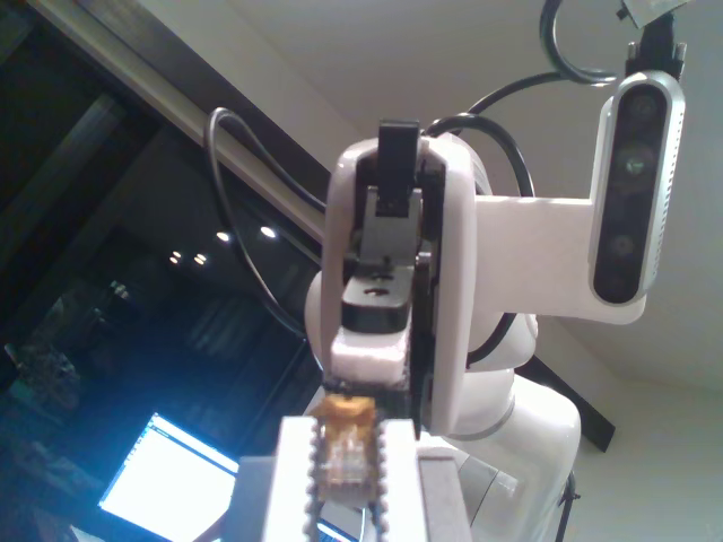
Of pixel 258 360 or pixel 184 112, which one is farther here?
pixel 258 360

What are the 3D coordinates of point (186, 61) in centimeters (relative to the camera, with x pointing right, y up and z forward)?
(-60.9, 74.4, 240.1)

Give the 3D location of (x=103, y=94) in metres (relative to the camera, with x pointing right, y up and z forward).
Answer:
(-0.909, 0.638, 2.434)

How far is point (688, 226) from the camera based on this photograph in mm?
2170

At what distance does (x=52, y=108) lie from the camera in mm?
2353

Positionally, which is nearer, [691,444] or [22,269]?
[22,269]

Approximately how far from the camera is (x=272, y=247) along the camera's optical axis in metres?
2.88

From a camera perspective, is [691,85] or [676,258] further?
[676,258]

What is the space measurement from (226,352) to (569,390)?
5.090ft

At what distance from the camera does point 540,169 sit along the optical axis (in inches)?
90.88

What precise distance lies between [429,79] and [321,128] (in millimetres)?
556

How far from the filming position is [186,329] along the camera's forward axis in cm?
263.2

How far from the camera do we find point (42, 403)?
7.722 ft

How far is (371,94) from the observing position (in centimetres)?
246.9

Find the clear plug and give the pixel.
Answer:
(341, 465)

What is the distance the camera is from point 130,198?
2463 mm

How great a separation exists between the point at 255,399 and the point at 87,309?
729 millimetres

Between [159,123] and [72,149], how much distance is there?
312 millimetres
